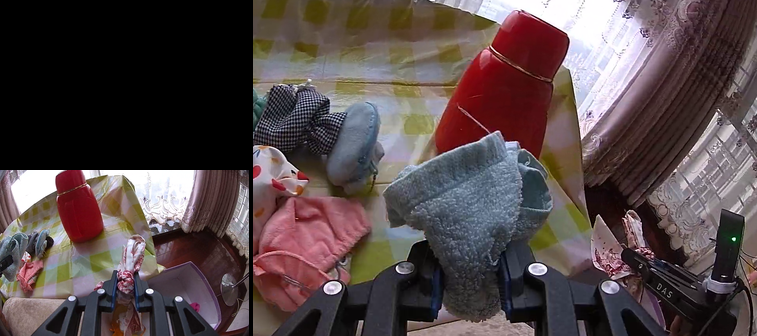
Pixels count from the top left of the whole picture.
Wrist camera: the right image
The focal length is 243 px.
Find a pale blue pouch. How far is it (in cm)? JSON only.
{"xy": [356, 144], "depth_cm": 23.1}
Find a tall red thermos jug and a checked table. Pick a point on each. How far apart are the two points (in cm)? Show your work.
Tall red thermos jug: at (505, 93), depth ~ 26.7 cm
Checked table: at (403, 124), depth ~ 37.8 cm
Gap across the image ~ 14.8 cm
Depth gap = 37.8 - 26.7 = 11.1 cm
Total distance = sqrt(gap across the image**2 + depth gap**2) = sqrt(14.8**2 + 11.1**2) = 18.5 cm
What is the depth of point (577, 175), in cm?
40.3
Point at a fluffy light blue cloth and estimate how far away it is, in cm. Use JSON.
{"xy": [470, 203], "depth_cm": 9.0}
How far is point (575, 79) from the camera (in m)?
1.011
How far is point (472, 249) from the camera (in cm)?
8.5
